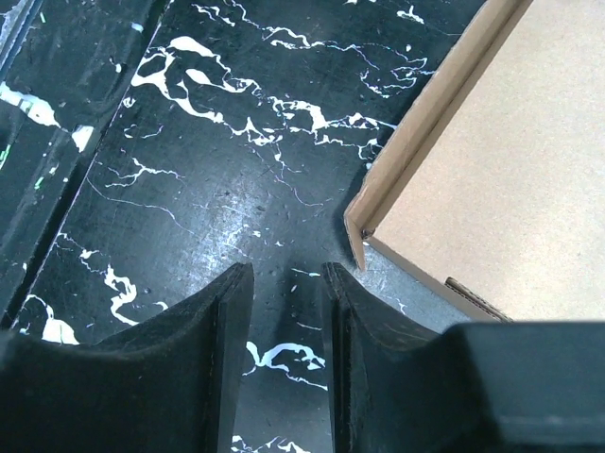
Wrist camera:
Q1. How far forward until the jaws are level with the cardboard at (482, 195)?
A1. 1.5 in.

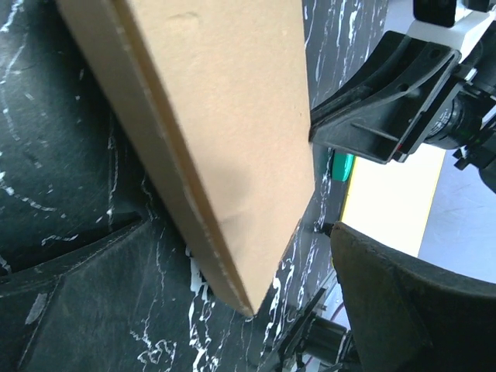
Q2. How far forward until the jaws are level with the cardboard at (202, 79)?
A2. 0.9 in.

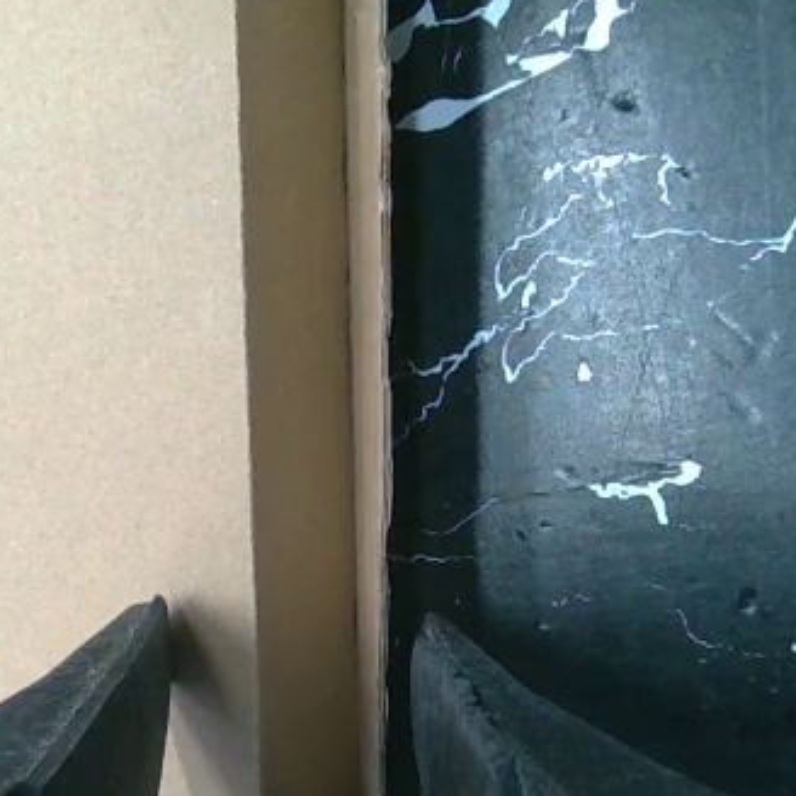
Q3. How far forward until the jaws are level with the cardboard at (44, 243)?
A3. 2.0 in.

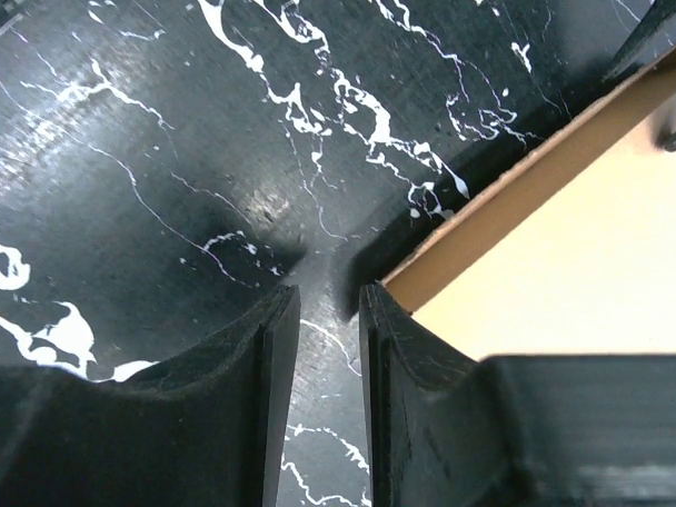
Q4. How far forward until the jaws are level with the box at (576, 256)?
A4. 1.3 in.

